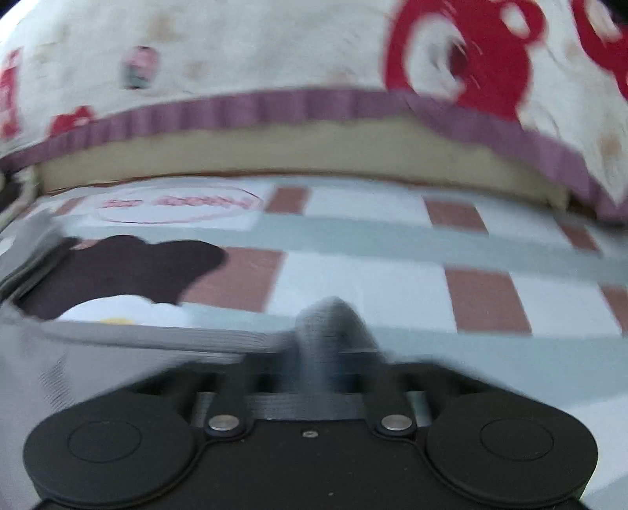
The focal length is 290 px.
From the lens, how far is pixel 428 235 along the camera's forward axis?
279 mm

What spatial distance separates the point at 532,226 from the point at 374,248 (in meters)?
0.234

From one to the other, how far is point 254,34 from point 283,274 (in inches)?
11.61

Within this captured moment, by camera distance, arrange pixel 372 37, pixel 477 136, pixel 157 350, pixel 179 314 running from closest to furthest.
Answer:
1. pixel 157 350
2. pixel 179 314
3. pixel 372 37
4. pixel 477 136

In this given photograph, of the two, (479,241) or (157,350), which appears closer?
(157,350)

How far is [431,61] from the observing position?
0.245 m

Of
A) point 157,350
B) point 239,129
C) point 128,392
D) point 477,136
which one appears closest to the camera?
point 128,392

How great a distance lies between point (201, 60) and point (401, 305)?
378 millimetres

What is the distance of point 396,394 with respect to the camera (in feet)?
0.218

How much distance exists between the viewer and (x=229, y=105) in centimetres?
32.9

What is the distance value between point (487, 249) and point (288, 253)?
0.660 feet

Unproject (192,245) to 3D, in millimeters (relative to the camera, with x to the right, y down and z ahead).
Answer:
(-117, -26, 275)

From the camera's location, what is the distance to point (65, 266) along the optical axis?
25.7 centimetres

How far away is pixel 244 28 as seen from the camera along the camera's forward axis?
260mm

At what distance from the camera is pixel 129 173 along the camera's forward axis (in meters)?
0.423

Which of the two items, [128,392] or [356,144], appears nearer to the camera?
[128,392]

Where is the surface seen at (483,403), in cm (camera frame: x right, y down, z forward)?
(4.2, 3.2, 5.7)

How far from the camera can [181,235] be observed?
0.950ft

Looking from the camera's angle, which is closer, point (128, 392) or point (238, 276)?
point (128, 392)

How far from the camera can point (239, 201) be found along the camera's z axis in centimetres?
34.0

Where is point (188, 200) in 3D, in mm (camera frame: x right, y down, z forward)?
(-157, -93, 350)

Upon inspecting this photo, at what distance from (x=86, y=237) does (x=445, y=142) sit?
0.483 metres

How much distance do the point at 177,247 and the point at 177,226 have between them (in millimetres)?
43
